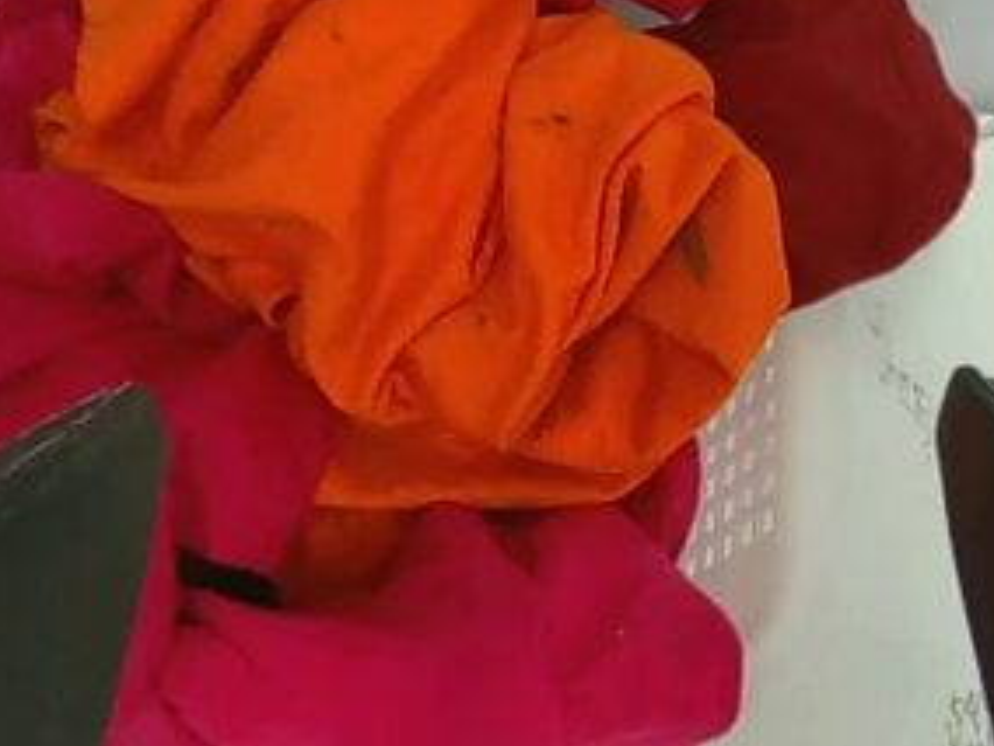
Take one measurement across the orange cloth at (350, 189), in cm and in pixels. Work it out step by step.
True size ~ 12.7 cm
Endpoints: (214, 290), (585, 15)
Size in the image = sqrt((585 - 214)**2 + (290 - 15)**2) = 462 px
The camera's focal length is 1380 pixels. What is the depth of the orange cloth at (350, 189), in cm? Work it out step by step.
Distance = focal length * true size / size in the image = 1380 * 12.7 / 462 = 37.9 cm
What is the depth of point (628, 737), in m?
0.326
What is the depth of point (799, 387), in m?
0.373
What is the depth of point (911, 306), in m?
0.493
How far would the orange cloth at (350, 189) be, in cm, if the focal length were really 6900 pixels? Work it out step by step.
Distance = focal length * true size / size in the image = 6900 * 12.7 / 462 = 189.7 cm
